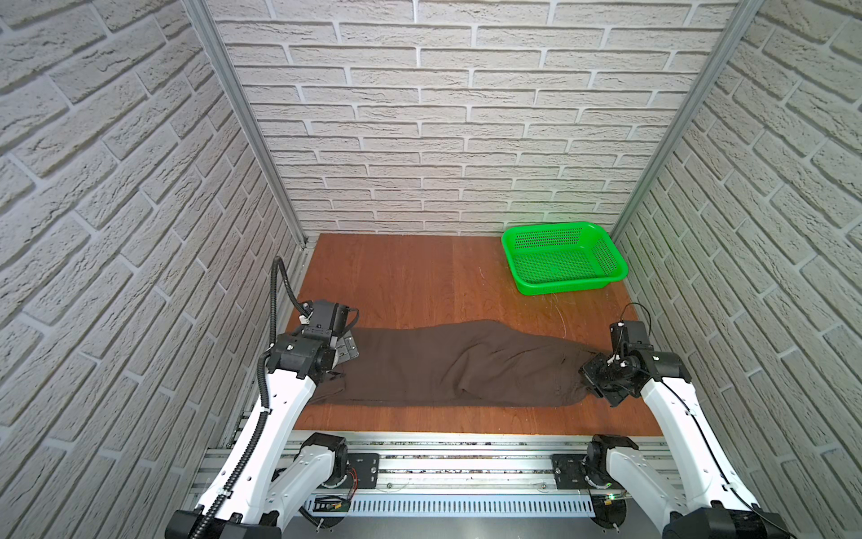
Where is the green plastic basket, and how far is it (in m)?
(558, 257), 1.199 m
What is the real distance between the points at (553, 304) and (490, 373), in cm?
35.1
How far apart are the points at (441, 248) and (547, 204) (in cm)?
41.8
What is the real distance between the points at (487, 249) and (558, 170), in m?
0.364
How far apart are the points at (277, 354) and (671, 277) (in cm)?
104.4
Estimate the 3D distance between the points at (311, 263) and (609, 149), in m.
1.068
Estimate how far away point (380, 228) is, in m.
1.247
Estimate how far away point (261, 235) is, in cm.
100.0
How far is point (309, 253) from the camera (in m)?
1.229
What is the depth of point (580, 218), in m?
1.223
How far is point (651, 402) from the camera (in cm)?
53.4
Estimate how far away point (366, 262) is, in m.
1.188
